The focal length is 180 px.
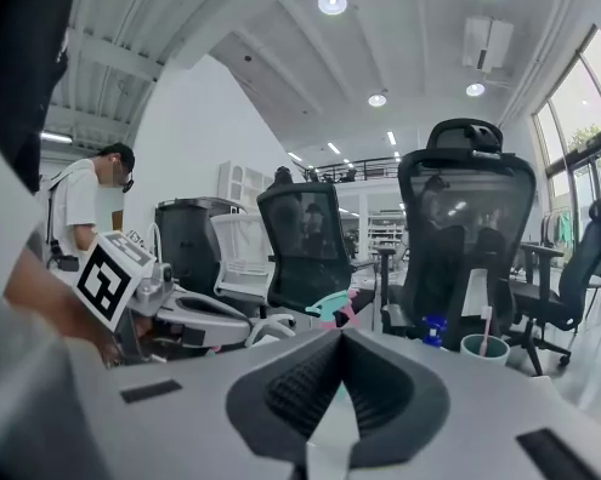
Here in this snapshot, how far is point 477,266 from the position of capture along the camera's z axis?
390 millimetres

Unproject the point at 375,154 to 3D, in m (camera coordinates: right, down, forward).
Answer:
(2.581, -3.102, 5.782)

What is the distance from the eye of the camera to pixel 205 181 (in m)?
2.510

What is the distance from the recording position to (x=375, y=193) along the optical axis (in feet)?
17.133

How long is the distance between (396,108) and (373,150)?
1700mm

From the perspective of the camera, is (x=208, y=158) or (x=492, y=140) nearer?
(x=492, y=140)

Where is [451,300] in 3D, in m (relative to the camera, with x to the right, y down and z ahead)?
(0.470, 0.200, 0.444)

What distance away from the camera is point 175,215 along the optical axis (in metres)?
1.307

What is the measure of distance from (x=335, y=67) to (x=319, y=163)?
133.38 inches

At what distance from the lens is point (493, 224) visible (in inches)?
15.60

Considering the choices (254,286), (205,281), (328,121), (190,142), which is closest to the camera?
(254,286)

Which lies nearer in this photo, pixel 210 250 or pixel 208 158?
pixel 210 250

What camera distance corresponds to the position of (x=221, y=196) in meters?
2.706

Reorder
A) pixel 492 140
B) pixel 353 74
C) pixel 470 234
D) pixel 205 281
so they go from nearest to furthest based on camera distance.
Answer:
pixel 492 140 → pixel 470 234 → pixel 205 281 → pixel 353 74

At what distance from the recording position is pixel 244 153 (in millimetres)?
3019

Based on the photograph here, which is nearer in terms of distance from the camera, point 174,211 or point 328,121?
point 174,211

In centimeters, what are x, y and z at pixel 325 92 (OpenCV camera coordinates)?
(51.3, -408.9, 424.1)

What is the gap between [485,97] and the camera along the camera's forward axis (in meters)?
2.541

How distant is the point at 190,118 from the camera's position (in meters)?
2.109

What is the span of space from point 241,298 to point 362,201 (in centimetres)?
508.0

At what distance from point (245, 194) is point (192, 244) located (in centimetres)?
182.8

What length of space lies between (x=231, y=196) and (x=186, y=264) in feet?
5.434

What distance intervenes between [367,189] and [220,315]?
5820 mm
